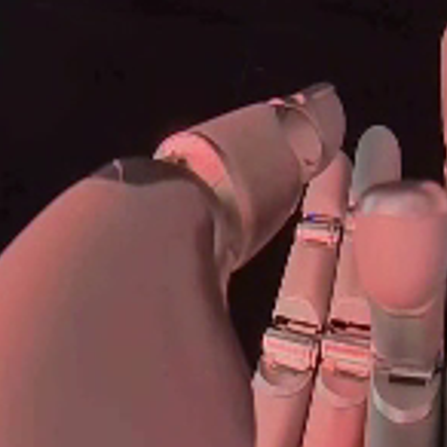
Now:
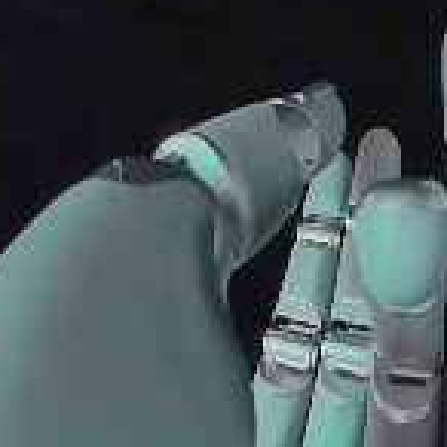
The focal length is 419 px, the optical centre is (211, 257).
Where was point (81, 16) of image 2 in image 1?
[82, 12]
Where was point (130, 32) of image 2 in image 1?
[132, 26]
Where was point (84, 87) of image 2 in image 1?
[86, 82]
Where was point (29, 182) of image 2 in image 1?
[32, 178]
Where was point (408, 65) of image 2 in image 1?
[412, 56]
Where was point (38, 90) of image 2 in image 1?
[40, 86]
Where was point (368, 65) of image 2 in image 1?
[372, 56]
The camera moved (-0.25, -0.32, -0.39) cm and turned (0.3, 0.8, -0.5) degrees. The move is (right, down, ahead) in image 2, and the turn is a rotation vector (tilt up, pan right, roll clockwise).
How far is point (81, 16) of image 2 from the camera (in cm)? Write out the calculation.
Match in image 1: (82, 12)
Lens distortion: too large to triangulate
Depth by eye ≈ 63.8 cm
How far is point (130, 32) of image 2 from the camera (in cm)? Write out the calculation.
Match in image 1: (132, 26)
Lens distortion: too large to triangulate
Depth by eye ≈ 61.1 cm
